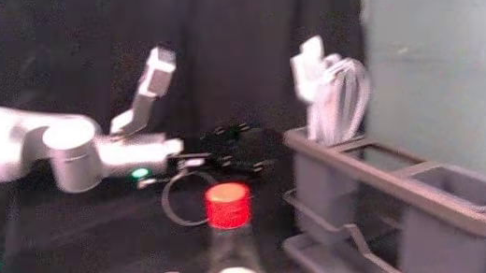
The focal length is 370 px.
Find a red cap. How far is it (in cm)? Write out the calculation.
Location: (226, 199)
Opposite edges: (228, 183), (228, 228)
Size in the image = 228 − 183 = 45 px
True size ≈ 3.4 cm
Distance from the camera = focal length × true size / size in the image = 370 × 3.4 / 45 = 28.0 cm
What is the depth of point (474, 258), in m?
0.252
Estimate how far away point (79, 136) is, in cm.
46.1
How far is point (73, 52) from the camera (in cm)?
79.9
